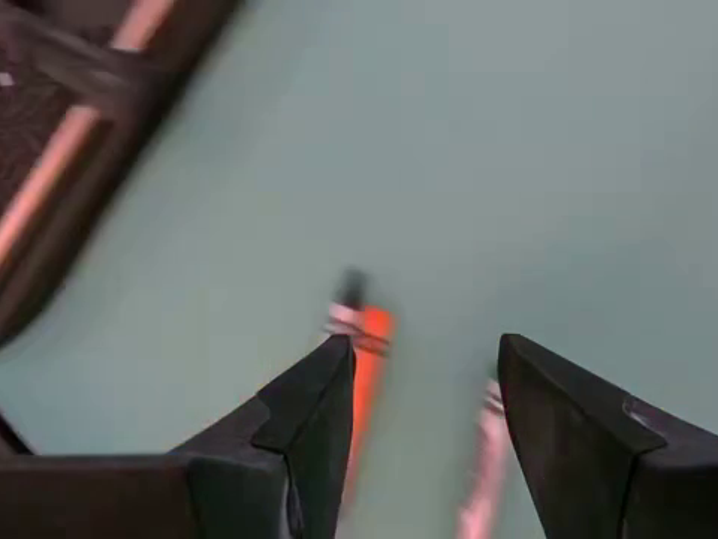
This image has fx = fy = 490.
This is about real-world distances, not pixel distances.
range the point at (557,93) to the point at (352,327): 4.6 in
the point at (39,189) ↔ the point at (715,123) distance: 10.5 in
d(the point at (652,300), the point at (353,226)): 4.4 in
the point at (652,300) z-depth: 6.3 in
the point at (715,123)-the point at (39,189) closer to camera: the point at (715,123)
